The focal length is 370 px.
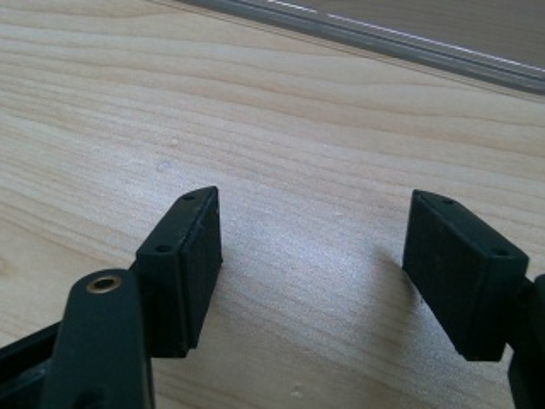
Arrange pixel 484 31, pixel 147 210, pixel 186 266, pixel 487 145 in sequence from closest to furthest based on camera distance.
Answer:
pixel 186 266 < pixel 147 210 < pixel 487 145 < pixel 484 31

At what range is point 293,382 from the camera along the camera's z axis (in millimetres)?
98

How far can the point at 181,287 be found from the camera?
0.067 meters

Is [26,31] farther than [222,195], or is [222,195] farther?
[26,31]

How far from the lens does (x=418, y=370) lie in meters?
0.101

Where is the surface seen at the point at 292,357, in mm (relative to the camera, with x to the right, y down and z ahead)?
(5, 42, 101)

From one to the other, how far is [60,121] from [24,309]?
68 millimetres

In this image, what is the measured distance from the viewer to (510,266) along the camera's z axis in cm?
6.5

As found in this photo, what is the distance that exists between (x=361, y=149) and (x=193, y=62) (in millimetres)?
79

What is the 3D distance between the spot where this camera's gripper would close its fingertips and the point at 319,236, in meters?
0.009

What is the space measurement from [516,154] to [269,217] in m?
0.101

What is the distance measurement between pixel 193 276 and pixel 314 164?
0.074 meters

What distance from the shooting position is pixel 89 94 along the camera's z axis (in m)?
0.144

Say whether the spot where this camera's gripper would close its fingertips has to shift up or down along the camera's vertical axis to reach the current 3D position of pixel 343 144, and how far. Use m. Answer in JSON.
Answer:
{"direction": "up", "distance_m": 0.029}

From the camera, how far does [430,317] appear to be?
4.26 inches

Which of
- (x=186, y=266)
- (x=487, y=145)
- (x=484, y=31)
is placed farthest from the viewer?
(x=484, y=31)

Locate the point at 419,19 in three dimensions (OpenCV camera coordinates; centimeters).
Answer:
(7.0, -8.8, 17.4)

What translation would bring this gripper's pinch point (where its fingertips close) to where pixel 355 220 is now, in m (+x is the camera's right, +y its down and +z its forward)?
(0.015, -0.001, 0.011)

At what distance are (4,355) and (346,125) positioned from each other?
0.123 metres

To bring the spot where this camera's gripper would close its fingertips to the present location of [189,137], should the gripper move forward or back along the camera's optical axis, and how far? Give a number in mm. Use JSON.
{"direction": "forward", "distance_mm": 25}

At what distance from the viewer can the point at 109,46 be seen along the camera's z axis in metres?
0.158

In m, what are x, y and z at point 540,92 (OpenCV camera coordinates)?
(0.117, -0.049, 0.157)

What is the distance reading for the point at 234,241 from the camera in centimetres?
11.8

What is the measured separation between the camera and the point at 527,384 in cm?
6.1

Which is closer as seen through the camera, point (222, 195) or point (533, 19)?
point (222, 195)
